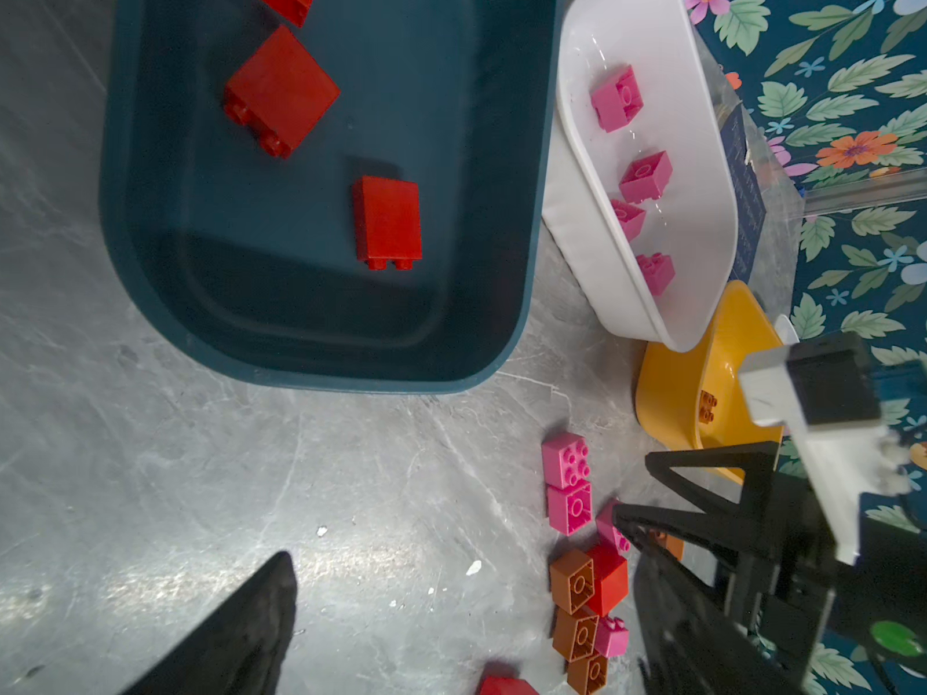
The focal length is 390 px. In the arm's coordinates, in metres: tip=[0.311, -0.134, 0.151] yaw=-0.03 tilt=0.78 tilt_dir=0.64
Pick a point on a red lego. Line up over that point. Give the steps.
Red lego: at (281, 92)
Where the gripper would land: (316, 448)
Offset right in the image ≈ -0.020 m
Offset up in the image ≈ 0.154 m
Image right, in the arm's axes = (cos(yaw), sin(yaw)) = (cos(-0.03), sin(-0.03)) = (1.000, -0.030)
Image up, in the arm's axes = (-sin(yaw), cos(yaw)) = (0.030, 1.000)
Move = offset right * image right + offset up * image up = -0.020 * (1.000, -0.030) + 0.154 * (0.030, 1.000) = (-0.015, 0.155) m
Target = tip + move = (0.311, -0.134) + (-0.015, 0.155) = (0.296, 0.021) m
Length of the move = sqrt((-0.015)^2 + 0.155^2) = 0.156 m
Already lined up (within 0.02 m)? 0.156 >= 0.02, so no
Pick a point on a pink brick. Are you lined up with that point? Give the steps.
Pink brick: at (648, 175)
Where the gripper would land: (316, 448)
Offset right in the image ≈ 0.261 m
Offset up in the image ≈ 0.184 m
Image right, in the arm's axes = (cos(yaw), sin(yaw)) = (cos(-0.03), sin(-0.03)) = (1.000, -0.030)
Image up, in the arm's axes = (-sin(yaw), cos(yaw)) = (0.030, 1.000)
Move = offset right * image right + offset up * image up = 0.261 * (1.000, -0.030) + 0.184 * (0.030, 1.000) = (0.267, 0.176) m
Target = tip + move = (0.311, -0.134) + (0.267, 0.176) = (0.578, 0.042) m
Length of the move = sqrt(0.267^2 + 0.176^2) = 0.320 m
Lined up (within 0.02 m)? 0.320 >= 0.02, so no
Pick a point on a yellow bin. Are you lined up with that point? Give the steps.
Yellow bin: at (675, 375)
Where the gripper would land: (316, 448)
Offset right in the image ≈ 0.296 m
Offset up in the image ≈ 0.024 m
Image right, in the arm's axes = (cos(yaw), sin(yaw)) = (cos(-0.03), sin(-0.03)) = (1.000, -0.030)
Image up, in the arm's axes = (-sin(yaw), cos(yaw)) = (0.030, 1.000)
Move = offset right * image right + offset up * image up = 0.296 * (1.000, -0.030) + 0.024 * (0.030, 1.000) = (0.297, 0.015) m
Target = tip + move = (0.311, -0.134) + (0.297, 0.015) = (0.608, -0.119) m
Length of the move = sqrt(0.297^2 + 0.015^2) = 0.297 m
Lined up (within 0.02 m)? 0.297 >= 0.02, so no
